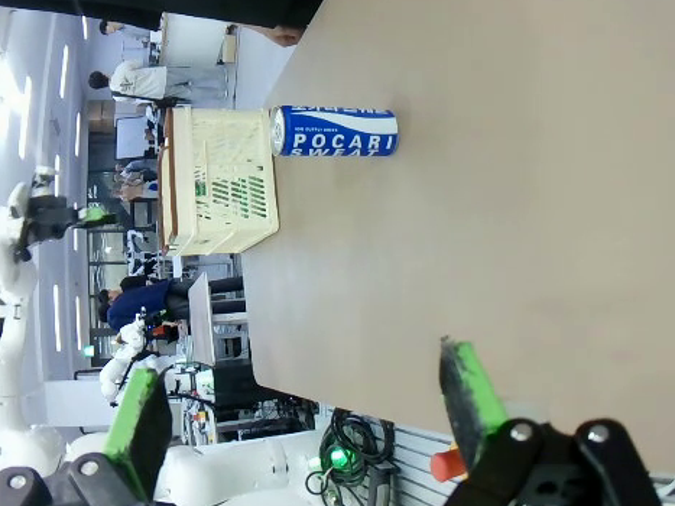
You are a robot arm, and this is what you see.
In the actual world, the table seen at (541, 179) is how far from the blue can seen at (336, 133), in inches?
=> Around 8.4 in.
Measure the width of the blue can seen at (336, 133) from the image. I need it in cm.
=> Around 4.9 cm.
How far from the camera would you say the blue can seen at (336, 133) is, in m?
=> Around 0.514 m.
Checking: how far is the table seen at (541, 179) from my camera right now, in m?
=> Around 0.371 m.
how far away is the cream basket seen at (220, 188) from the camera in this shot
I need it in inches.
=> Around 37.3 in.
